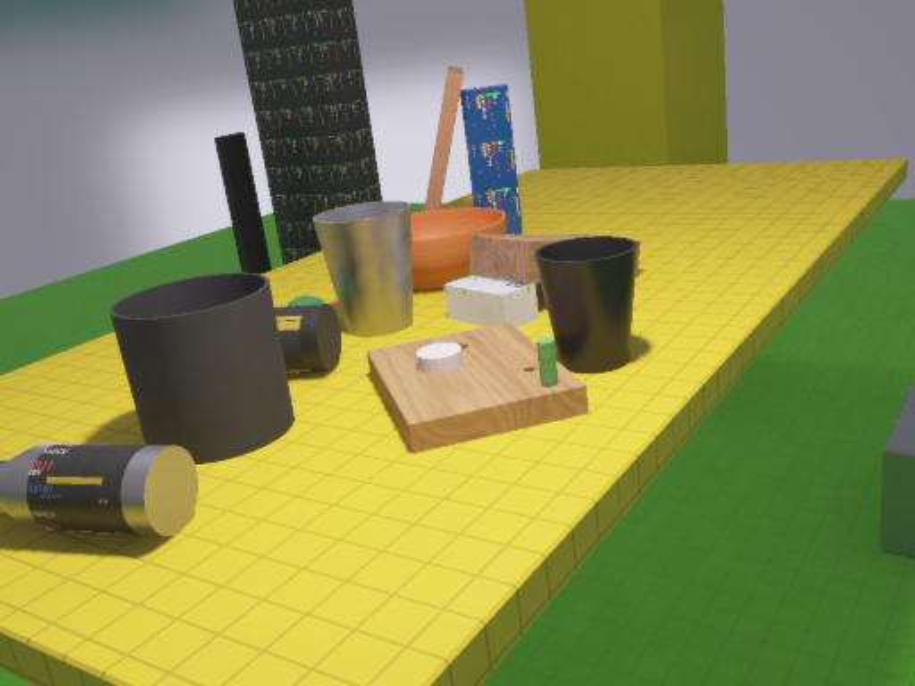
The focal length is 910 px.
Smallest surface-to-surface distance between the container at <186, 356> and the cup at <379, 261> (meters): 0.135m
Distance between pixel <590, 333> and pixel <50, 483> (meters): 0.364m
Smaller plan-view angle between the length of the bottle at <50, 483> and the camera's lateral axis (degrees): 16°
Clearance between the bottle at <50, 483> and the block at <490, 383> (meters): 0.130m
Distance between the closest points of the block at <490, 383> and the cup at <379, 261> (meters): 0.091m
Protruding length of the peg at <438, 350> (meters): 0.011m
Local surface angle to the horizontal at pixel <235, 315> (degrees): 90°
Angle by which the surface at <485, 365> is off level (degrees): 0°
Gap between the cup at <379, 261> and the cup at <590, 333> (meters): 0.156m
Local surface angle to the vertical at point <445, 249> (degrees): 6°
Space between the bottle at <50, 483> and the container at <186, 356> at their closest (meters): 0.052m
